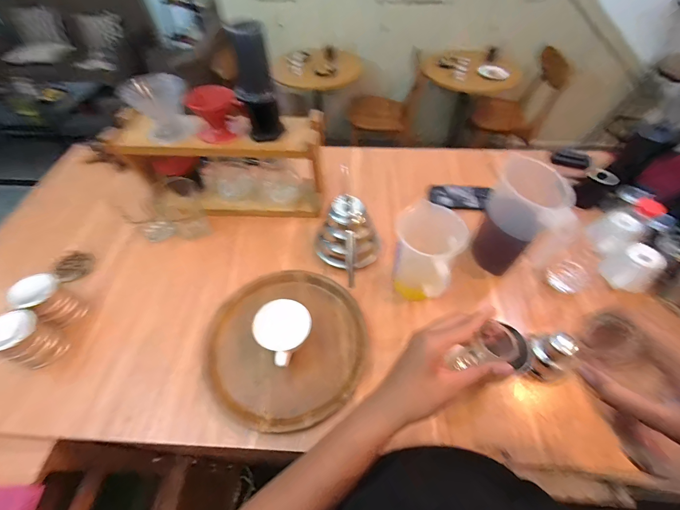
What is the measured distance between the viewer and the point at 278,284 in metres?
0.630

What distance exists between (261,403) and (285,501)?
0.196 meters

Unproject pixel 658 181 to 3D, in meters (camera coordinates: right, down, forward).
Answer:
(1.021, -0.236, 0.969)

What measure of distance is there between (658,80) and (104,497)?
316.7 cm

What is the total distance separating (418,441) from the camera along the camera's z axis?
1.499ft

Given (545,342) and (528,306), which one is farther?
(528,306)

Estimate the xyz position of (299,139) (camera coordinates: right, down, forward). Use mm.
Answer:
(-82, -237, 621)

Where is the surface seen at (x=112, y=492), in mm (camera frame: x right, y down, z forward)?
(-669, 699, 892)

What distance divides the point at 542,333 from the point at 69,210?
108.5 centimetres

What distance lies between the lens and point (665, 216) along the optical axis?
0.656 meters

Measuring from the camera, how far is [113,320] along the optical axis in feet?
1.982

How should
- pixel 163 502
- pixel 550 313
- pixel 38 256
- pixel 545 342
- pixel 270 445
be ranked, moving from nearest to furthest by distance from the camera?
pixel 270 445, pixel 545 342, pixel 550 313, pixel 38 256, pixel 163 502

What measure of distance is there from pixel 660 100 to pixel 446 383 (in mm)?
2665

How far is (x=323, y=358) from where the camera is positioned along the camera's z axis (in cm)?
54.6

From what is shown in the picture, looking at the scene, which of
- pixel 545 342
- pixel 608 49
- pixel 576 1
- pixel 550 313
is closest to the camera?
pixel 545 342

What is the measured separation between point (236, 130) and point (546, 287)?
29.16 inches

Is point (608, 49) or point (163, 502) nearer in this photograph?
point (163, 502)

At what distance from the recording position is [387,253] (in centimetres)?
68.6

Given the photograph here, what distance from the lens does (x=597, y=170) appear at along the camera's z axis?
2.400 feet

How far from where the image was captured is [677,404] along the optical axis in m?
0.239

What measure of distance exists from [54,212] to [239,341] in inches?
24.46

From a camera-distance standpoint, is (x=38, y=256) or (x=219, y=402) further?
(x=38, y=256)

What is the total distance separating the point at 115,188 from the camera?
769 mm
